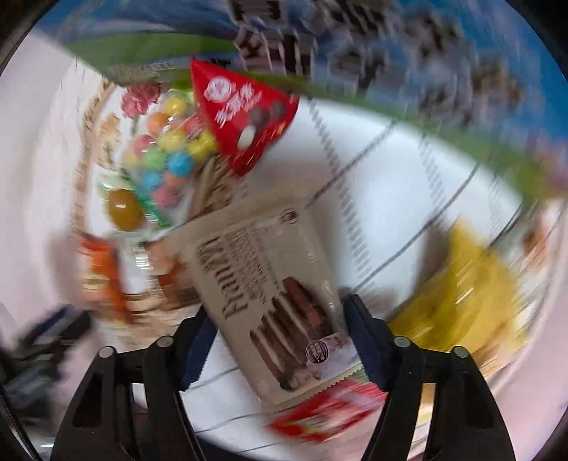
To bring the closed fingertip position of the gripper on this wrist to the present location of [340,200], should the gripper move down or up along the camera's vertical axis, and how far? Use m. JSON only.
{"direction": "up", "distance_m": 0.059}

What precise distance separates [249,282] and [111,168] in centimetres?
17.7

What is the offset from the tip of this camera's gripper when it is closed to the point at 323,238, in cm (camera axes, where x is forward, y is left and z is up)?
(0.0, -2.3, 3.7)

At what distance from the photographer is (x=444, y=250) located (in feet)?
0.39

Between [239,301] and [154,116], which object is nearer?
[239,301]

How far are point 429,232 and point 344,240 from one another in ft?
0.19

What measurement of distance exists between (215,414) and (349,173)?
273 mm

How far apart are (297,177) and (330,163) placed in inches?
0.84

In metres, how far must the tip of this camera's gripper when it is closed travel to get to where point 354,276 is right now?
0.05

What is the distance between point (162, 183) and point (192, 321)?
0.364ft

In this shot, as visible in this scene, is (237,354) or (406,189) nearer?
(237,354)

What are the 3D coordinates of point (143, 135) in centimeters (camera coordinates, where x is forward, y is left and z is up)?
(13.8, 11.4, 8.5)

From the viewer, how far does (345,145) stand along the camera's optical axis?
0.12m

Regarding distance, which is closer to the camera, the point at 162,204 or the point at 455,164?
the point at 455,164

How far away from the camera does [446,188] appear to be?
113 millimetres

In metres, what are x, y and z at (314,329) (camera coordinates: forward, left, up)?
(0.101, -0.016, -0.045)

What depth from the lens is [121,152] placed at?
145 mm

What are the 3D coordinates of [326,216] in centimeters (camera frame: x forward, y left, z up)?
(12.7, -2.6, 1.3)

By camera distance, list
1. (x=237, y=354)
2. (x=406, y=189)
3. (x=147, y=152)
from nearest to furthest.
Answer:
(x=237, y=354)
(x=406, y=189)
(x=147, y=152)

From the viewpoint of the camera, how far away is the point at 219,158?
136mm

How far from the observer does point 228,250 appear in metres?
0.10

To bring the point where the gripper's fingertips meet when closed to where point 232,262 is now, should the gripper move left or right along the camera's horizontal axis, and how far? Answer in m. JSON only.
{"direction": "left", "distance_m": 0.023}

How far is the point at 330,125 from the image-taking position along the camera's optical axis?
11.5 centimetres

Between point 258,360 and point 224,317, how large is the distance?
2.7 cm

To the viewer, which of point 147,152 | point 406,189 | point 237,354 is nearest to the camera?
point 237,354

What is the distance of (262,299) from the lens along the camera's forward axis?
9.6cm

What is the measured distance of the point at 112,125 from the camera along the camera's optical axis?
0.460 feet
